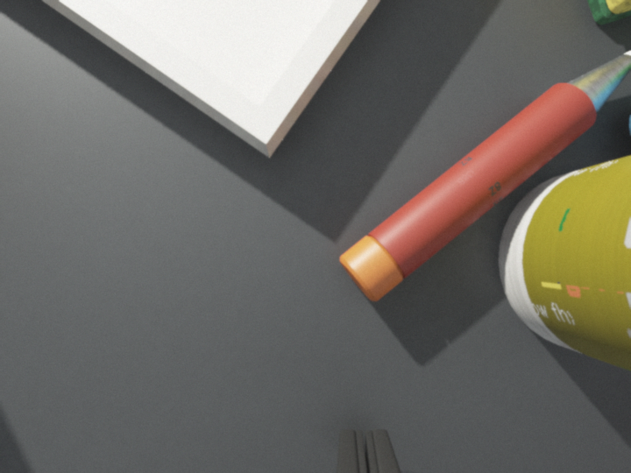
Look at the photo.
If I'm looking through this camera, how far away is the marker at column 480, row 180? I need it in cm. 12.9 centimeters
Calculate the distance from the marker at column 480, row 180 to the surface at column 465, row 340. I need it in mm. 53 millimeters
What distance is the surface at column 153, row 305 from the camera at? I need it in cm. 14.0 centimeters
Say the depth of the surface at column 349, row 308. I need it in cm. 14.3 centimeters
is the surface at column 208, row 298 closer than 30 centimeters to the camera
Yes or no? yes
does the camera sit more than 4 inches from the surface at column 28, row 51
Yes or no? yes
